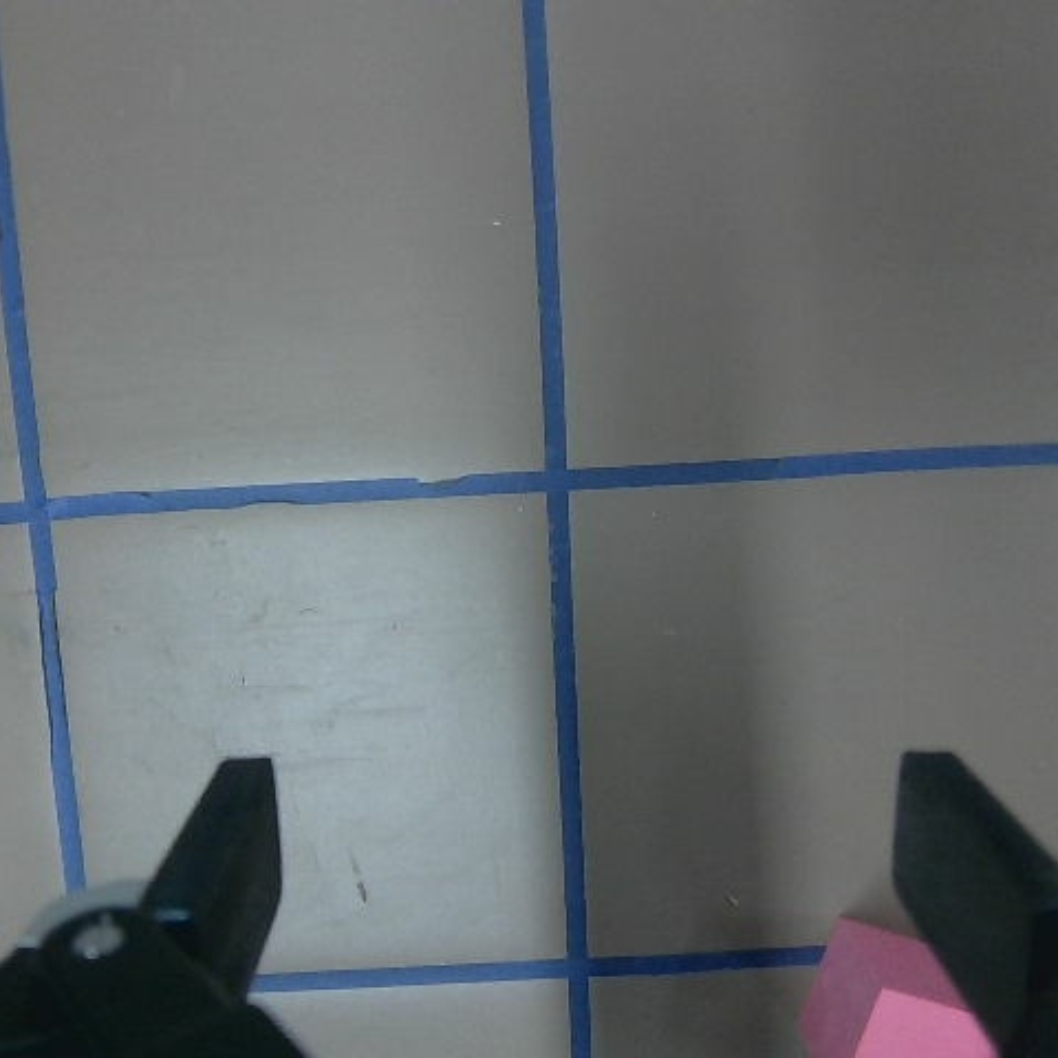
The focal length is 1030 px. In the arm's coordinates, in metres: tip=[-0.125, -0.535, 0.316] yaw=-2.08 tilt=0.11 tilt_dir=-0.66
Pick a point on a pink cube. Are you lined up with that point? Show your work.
Pink cube: pixel (882, 1001)
Going straight down, the gripper lands at: (543, 541)
Offset right in the image ≈ 0.139 m
Offset up in the image ≈ -0.192 m
Image right, in the arm's axes = (cos(yaw), sin(yaw)) = (cos(-2.08), sin(-2.08)) = (-0.487, -0.873)
Image up, in the arm's axes = (-sin(yaw), cos(yaw)) = (0.873, -0.487)
Move = offset right * image right + offset up * image up = 0.139 * (-0.487, -0.873) + (-0.192) * (0.873, -0.487) = (-0.235, -0.028) m
New position = tip + move = (-0.125, -0.535) + (-0.235, -0.028) = (-0.360, -0.563) m
Length of the move = sqrt((-0.235)^2 + (-0.028)^2) = 0.237 m
Lined up (within 0.02 m)? 0.237 >= 0.02, so no
